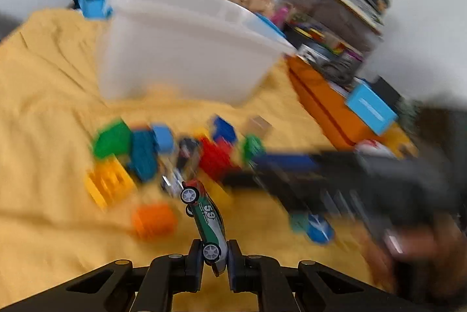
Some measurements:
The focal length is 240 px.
In this shot, the vertical image direction of the white plastic bin at (190, 40) with respect to the orange box at (155, 220) is up.
For the orange box at (155, 220) to be centred across the width of the image, it must move to the right.
